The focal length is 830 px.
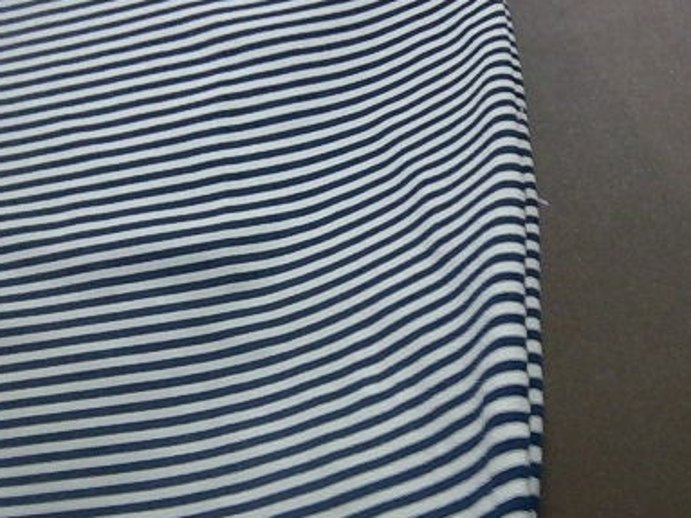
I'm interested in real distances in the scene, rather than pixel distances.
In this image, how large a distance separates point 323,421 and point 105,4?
0.613ft

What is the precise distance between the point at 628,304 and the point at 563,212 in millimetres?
36

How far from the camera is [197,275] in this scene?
276 mm

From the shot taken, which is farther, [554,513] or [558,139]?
[558,139]

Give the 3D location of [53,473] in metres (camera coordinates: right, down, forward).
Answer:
(-0.088, 0.065, 0.266)

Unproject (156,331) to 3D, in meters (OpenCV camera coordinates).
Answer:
(-0.059, 0.023, 0.273)

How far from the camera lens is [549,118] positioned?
0.270m

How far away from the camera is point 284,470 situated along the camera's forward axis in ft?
0.811

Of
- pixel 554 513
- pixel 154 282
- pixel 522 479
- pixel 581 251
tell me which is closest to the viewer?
pixel 522 479

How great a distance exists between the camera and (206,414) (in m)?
0.261

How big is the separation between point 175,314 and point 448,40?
128 mm

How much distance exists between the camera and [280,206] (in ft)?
0.911

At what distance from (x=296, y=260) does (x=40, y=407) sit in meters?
0.092

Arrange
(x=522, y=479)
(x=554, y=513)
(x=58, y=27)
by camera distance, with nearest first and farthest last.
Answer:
(x=522, y=479) → (x=554, y=513) → (x=58, y=27)

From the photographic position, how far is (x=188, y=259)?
27.8 centimetres

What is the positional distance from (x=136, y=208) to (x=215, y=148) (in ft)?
0.108

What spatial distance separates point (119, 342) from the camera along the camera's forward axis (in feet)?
0.900

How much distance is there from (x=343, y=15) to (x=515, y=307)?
0.440ft

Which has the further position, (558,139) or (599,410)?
(558,139)

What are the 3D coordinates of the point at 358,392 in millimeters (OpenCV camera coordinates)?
(4, 40, 249)

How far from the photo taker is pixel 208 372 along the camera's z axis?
0.873 ft

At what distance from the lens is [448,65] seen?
0.278m
